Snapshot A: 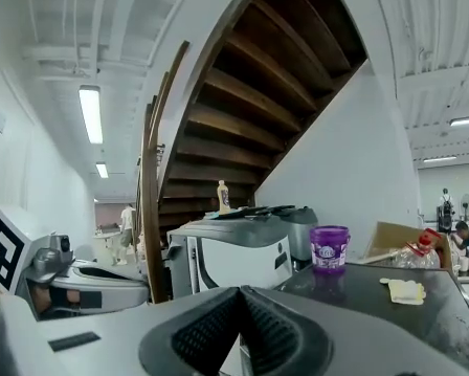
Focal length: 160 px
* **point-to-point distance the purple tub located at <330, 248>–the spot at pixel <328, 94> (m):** 1.61
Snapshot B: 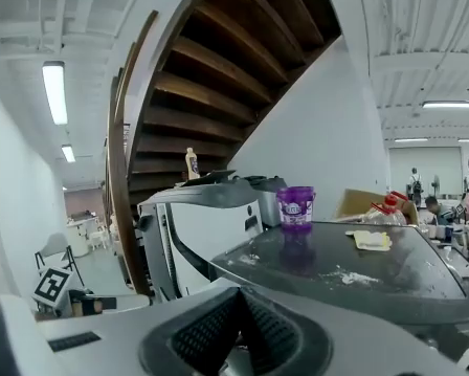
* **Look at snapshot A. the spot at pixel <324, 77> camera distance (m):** 1.20
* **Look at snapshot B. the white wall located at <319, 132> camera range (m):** 1.42
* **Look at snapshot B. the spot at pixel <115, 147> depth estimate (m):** 1.30
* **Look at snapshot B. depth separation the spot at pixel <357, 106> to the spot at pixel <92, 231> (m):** 2.09
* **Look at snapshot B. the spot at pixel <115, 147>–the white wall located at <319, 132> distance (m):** 1.94
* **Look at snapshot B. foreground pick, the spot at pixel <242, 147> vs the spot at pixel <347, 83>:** spot at pixel <347, 83>
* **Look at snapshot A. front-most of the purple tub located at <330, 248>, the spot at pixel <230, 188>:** purple tub located at <330, 248>
